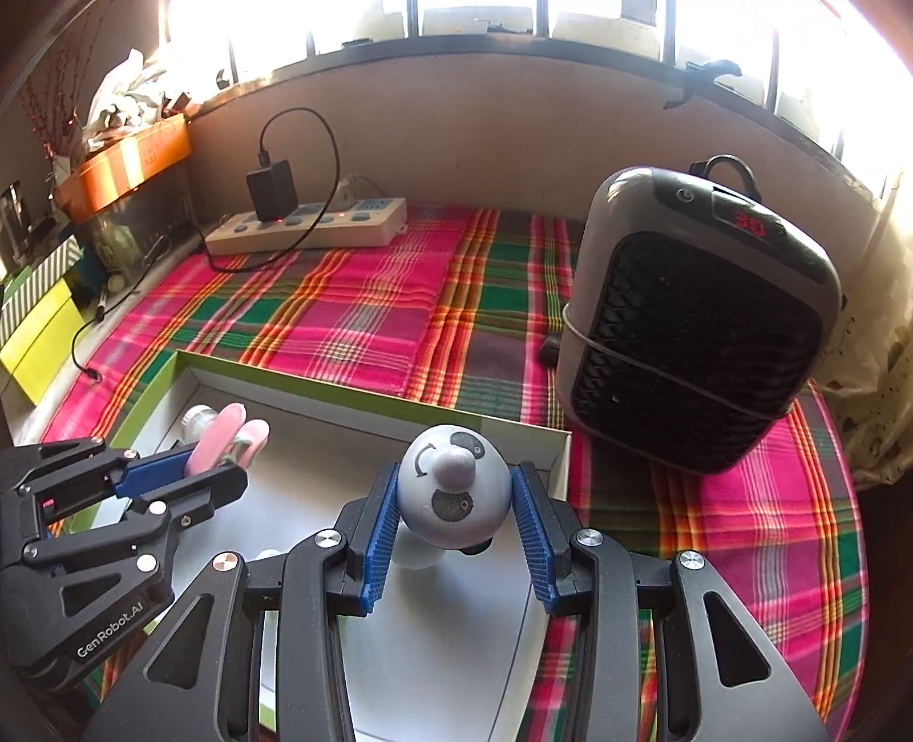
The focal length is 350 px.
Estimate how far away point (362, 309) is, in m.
0.25
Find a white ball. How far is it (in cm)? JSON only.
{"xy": [455, 478], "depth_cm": 10.3}
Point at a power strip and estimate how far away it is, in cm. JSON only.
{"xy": [372, 222], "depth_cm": 30.1}
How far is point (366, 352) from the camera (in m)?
0.22
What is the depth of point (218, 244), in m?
0.33
